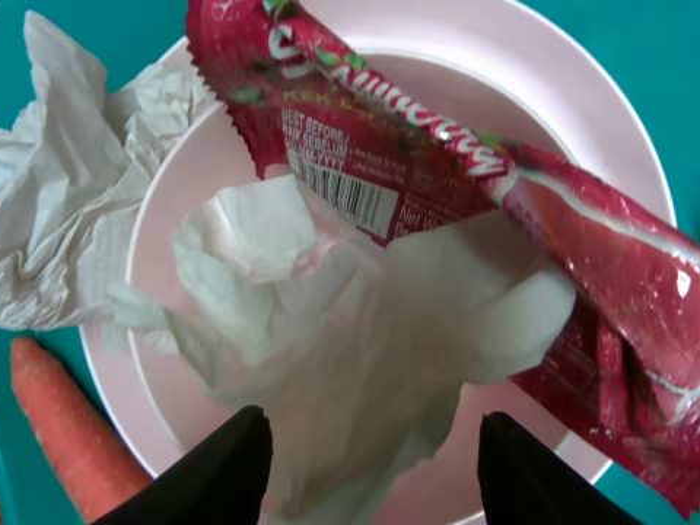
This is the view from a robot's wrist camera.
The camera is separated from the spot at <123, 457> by 16.4 cm.
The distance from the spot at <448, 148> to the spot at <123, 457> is 15.3 cm.
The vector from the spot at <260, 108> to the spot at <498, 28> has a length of 8.2 cm.
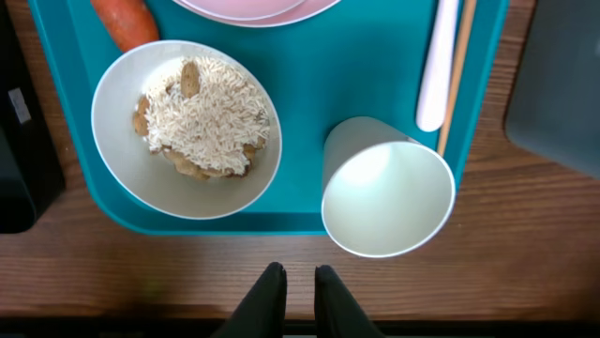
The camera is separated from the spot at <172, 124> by 21.0 cm.
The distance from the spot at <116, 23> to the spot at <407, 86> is 19.8 cm.
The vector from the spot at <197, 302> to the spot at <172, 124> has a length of 21.1 cm.
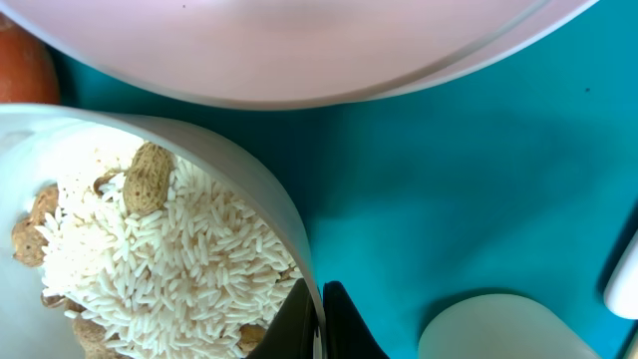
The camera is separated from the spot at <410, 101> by 10.1 cm.
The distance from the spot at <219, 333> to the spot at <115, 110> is 8.0 cm.
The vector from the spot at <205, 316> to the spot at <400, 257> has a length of 7.1 cm.
